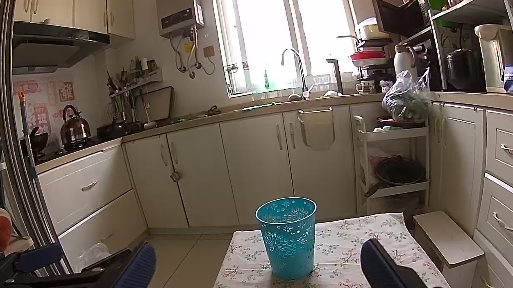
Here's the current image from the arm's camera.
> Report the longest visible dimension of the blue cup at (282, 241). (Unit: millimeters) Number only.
196
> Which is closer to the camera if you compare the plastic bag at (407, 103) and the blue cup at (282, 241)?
blue cup
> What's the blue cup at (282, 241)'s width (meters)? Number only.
0.113
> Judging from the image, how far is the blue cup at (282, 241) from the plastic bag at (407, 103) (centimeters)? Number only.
89.6
